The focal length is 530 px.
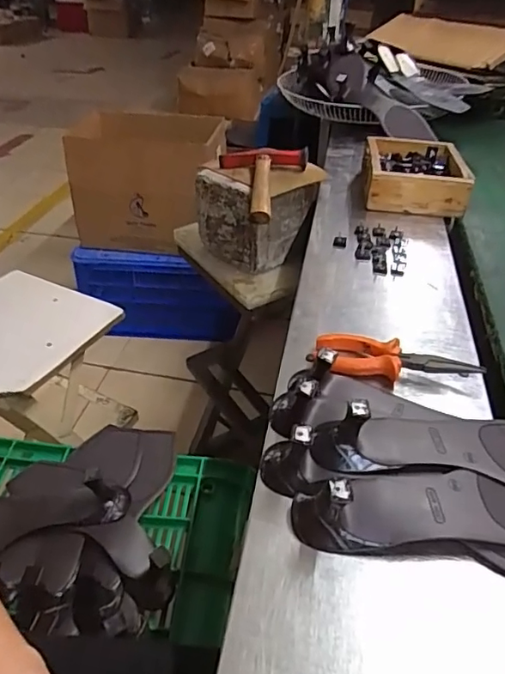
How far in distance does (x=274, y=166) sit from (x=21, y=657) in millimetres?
774

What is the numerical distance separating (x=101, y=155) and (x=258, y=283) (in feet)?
2.98

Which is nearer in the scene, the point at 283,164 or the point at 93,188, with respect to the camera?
the point at 283,164

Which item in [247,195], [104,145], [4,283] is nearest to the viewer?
[247,195]

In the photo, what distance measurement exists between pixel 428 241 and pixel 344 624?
57.4 cm

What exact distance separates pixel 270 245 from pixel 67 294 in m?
0.43

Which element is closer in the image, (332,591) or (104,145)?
(332,591)

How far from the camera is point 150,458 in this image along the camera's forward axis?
2.307 feet

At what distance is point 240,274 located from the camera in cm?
91.1

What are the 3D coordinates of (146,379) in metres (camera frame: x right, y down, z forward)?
(-0.343, 0.136, 1.693)

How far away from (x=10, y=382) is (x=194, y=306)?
101.1 cm

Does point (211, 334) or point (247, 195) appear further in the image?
point (211, 334)

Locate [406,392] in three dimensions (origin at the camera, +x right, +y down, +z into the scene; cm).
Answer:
(14.8, 5.3, 52.1)

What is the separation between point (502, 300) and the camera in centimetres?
70.5

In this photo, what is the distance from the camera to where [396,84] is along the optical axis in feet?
3.88

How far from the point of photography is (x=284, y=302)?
88.1 centimetres

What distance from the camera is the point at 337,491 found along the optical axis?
0.37 m

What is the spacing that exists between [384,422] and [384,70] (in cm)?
100.7

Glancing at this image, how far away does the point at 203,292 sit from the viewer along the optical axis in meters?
1.75

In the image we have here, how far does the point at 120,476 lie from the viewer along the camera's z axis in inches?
26.49

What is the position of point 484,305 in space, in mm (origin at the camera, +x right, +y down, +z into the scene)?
(291, -41, 673)

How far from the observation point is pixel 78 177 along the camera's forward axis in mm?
1579

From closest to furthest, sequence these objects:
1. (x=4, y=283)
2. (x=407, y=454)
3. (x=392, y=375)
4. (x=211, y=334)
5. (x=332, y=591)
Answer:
(x=332, y=591), (x=407, y=454), (x=392, y=375), (x=4, y=283), (x=211, y=334)
